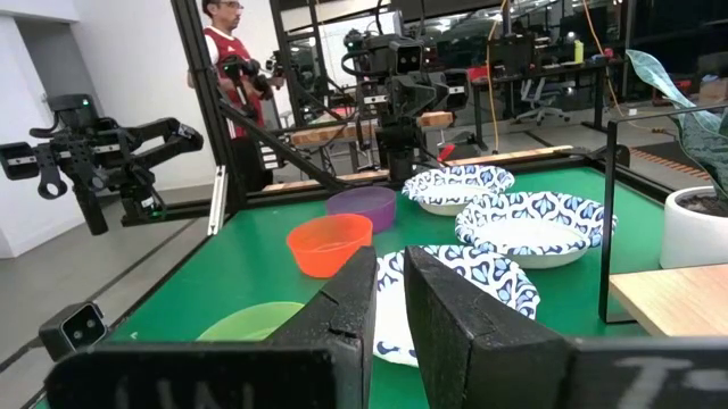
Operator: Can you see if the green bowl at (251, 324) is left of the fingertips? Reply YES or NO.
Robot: YES
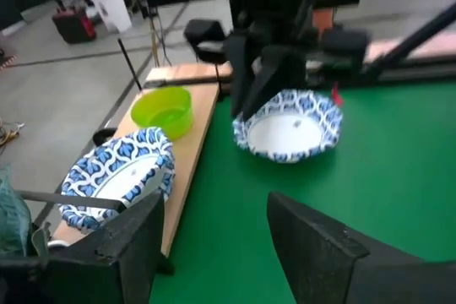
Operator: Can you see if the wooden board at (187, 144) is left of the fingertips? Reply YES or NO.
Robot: YES
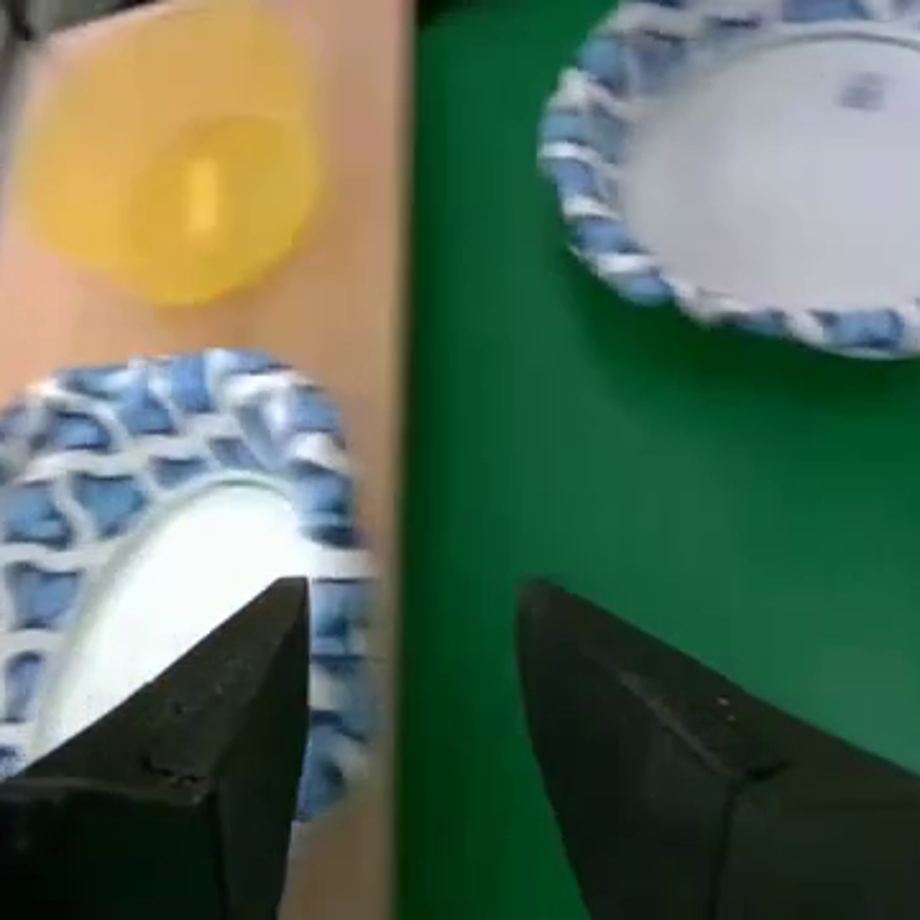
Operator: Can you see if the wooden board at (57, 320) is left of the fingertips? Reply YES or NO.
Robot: YES
